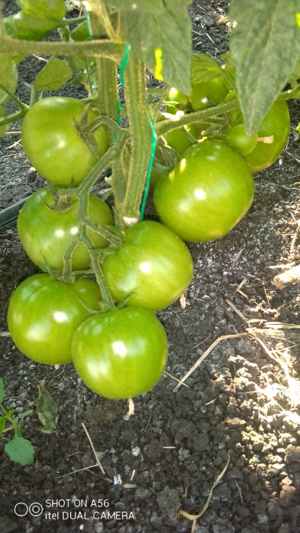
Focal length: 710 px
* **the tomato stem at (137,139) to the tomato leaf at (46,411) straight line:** 10.8 inches
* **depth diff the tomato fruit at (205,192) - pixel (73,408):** -4.3 inches
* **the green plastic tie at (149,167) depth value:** 20.4 inches
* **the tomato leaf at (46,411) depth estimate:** 24.7 inches
